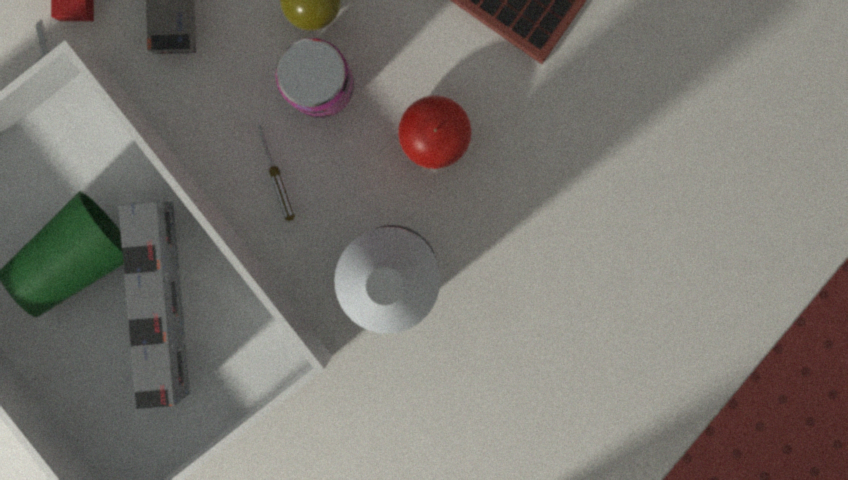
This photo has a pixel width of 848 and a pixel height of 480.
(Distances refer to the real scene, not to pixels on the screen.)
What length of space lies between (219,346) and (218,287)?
5.9 cm

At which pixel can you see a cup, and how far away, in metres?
[63, 257], 1.372 metres

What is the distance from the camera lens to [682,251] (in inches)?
57.15

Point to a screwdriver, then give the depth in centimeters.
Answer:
[279, 185], 143.9 centimeters

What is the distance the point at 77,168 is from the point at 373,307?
42.3 centimetres

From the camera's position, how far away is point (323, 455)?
145.6 centimetres

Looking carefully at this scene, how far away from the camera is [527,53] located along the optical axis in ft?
4.715

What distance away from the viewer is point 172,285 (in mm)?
1403

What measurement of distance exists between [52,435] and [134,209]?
0.780ft

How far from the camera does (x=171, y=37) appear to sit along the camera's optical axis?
4.617 feet

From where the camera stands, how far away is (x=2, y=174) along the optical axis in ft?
4.747

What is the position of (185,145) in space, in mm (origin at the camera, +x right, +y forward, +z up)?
(-236, 1449, 94)

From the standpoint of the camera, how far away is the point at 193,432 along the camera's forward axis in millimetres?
1453

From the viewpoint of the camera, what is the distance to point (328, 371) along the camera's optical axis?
1.454m

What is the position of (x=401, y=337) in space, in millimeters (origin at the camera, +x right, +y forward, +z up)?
(-22, 1454, -97)

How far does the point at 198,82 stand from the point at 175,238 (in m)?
0.156
